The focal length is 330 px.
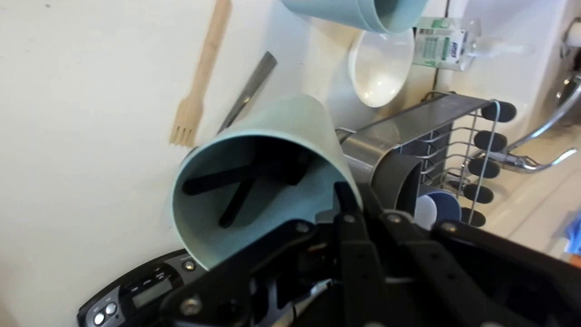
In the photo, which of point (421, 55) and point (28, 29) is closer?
point (28, 29)

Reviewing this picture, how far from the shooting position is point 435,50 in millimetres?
500

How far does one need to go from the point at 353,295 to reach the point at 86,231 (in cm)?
33.1

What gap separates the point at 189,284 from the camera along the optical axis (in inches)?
3.63

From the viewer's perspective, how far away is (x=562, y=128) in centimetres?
125.9

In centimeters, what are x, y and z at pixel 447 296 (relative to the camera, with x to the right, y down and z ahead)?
(3.7, 3.1, 8.0)

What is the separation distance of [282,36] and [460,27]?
0.870 ft

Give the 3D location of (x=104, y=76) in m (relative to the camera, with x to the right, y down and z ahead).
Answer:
(-0.165, -0.077, 0.292)

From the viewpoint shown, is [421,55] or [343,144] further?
[421,55]

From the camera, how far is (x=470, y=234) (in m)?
0.116

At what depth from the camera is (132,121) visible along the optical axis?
0.318 meters

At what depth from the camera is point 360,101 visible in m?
0.516

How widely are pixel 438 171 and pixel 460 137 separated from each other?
0.286 feet

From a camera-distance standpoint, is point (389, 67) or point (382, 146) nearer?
point (382, 146)

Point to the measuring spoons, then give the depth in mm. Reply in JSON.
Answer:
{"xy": [222, 178], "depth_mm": 174}

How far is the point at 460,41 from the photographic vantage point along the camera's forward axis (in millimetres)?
470

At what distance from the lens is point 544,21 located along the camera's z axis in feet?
2.825

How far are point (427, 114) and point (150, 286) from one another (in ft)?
1.433
